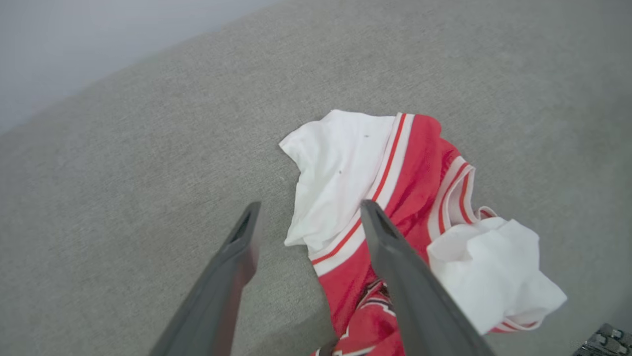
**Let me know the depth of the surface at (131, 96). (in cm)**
25cm

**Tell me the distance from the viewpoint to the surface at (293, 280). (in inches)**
8in

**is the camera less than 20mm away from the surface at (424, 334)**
No

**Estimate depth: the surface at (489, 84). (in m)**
0.26m

